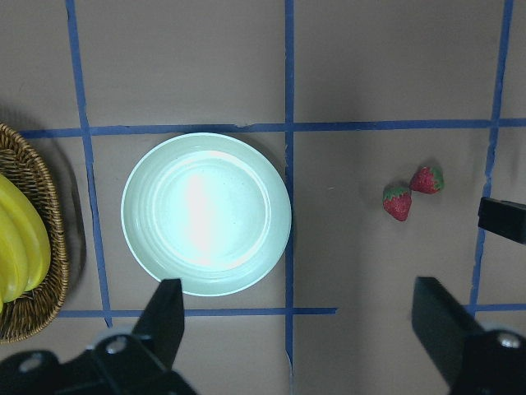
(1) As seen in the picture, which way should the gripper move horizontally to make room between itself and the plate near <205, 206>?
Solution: right
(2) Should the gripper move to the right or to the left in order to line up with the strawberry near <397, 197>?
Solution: right
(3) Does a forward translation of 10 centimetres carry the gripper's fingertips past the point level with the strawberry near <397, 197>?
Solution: No.
